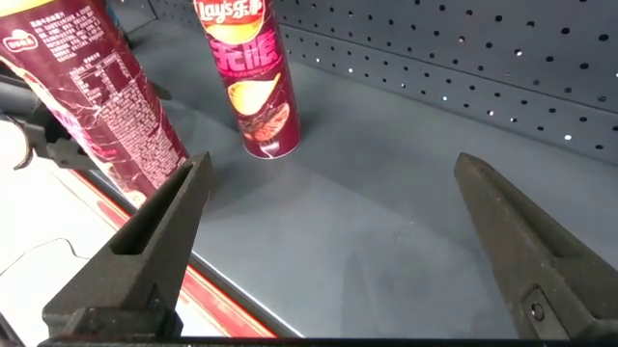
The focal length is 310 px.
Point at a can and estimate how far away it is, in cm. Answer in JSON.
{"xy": [238, 23], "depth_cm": 22.5}
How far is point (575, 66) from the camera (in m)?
0.297
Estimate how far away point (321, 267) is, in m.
0.263
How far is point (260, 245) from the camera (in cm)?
28.0
